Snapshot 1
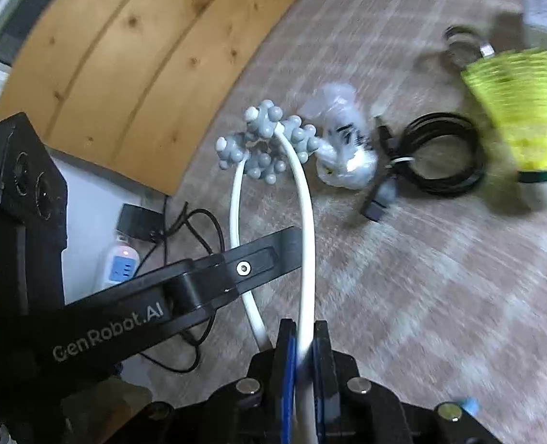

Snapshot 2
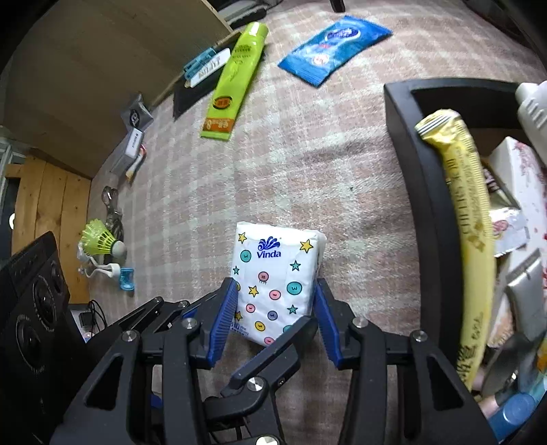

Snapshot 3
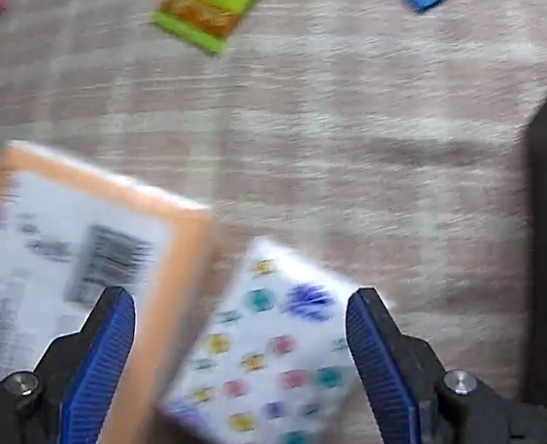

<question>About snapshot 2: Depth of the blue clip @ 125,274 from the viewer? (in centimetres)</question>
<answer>25.2</answer>
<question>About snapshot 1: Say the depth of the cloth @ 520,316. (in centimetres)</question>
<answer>10.4</answer>
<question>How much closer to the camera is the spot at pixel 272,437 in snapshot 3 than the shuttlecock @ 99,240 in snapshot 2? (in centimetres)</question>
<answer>7.3</answer>
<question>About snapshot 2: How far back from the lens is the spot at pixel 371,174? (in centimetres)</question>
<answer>12.9</answer>
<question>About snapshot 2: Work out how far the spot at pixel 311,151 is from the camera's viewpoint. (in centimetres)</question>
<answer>15.0</answer>
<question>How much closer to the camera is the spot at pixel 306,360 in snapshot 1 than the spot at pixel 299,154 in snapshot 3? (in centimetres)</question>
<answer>11.6</answer>
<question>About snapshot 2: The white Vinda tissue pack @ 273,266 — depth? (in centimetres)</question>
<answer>11.4</answer>
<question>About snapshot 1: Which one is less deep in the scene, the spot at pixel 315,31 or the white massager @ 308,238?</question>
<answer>white massager @ 308,238</answer>
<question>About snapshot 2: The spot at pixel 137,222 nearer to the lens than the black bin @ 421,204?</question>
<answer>No.</answer>
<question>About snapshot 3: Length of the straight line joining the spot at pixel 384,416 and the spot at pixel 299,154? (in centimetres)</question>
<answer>14.8</answer>
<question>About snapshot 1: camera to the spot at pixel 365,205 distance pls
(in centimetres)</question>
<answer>17.3</answer>
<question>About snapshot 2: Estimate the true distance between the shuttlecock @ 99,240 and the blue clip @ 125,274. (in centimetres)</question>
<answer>6.9</answer>
